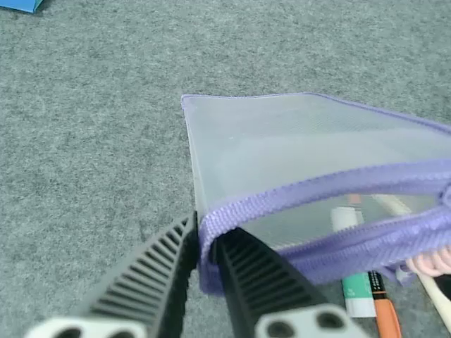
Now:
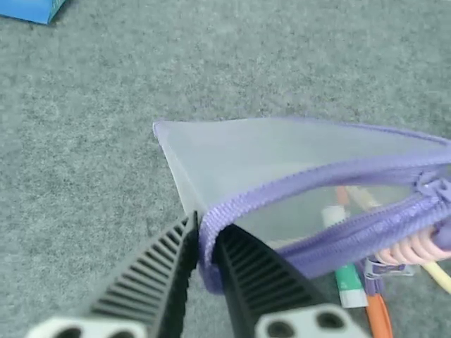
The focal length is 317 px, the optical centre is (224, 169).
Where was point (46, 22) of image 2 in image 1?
[31, 10]
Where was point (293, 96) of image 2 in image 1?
[297, 89]
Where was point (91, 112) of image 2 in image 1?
[80, 106]
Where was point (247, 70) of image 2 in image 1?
[248, 62]
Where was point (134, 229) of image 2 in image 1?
[126, 232]
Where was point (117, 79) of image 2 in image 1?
[108, 72]
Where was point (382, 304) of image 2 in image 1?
[393, 312]
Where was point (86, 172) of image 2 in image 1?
[74, 171]
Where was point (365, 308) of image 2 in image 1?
[375, 319]
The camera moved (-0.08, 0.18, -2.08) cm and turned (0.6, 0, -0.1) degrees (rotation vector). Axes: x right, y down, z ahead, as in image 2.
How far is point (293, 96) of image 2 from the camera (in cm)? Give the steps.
Same point in image 1: (297, 89)
Lens distortion: small
Corrected for the turn = (297, 89) rotated by (-0.6, 0, 0.1) degrees = (297, 93)
Parallax in x = 297 − 293 = 4 px, too small to triangulate
Depth by eye ≈ 34.1 cm
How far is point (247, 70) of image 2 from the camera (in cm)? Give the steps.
Same point in image 1: (248, 62)
Lens distortion: small
Corrected for the turn = (248, 62) rotated by (-0.6, 0, 0.1) degrees = (248, 66)
Parallax in y = 66 − 70 = -4 px, too small to triangulate
Depth by eye ≈ 34.9 cm
